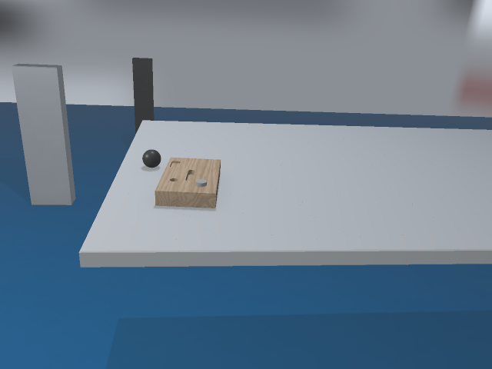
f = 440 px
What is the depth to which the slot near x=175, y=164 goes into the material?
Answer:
0.5 cm.
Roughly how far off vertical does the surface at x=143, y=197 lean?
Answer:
90°.
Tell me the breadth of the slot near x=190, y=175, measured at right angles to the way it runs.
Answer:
1.4 cm.
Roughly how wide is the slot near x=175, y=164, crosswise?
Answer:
1.9 cm.
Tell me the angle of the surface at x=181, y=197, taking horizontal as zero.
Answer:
90°.
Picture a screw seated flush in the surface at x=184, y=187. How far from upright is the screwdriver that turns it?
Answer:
1°.
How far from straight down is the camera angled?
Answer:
68°.
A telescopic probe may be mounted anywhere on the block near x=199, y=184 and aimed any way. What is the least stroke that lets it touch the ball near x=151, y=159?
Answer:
2.6 cm.
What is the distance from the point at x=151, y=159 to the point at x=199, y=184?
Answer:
20.1 cm.
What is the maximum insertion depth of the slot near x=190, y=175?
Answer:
1.0 cm.
